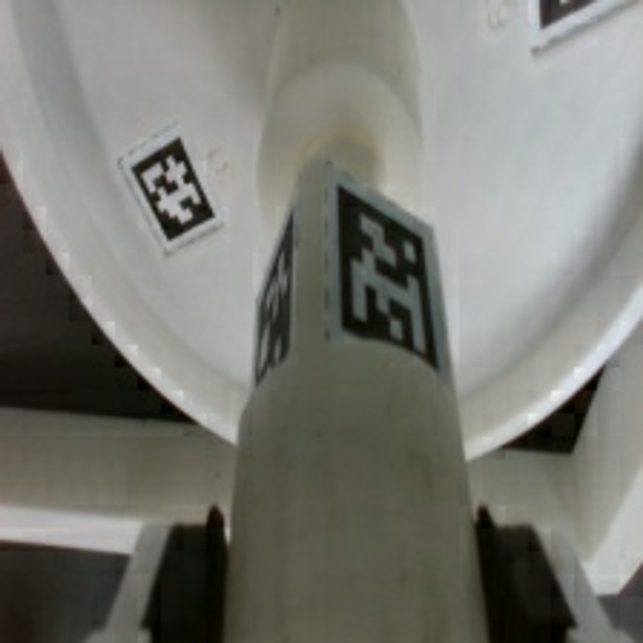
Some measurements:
A straight line from the disc near (x=130, y=87) to point (x=489, y=76) would be 10.3 cm long.
The estimated distance from point (x=578, y=179) to point (x=242, y=317) is 11.9 cm.
The camera is separated from the disc near (x=130, y=87) by 13.6 cm.
Point (x=432, y=47) and point (x=15, y=317) sit about 18.5 cm from each other.
